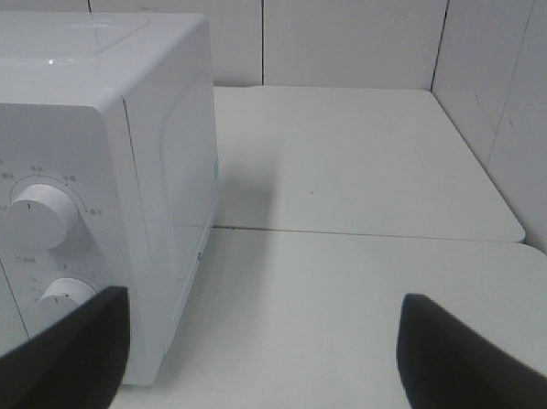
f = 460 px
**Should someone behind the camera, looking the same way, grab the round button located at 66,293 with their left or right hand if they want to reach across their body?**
Right.

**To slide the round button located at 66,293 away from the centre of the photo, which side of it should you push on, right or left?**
Right.

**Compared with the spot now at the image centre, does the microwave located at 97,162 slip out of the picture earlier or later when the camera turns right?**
Earlier.

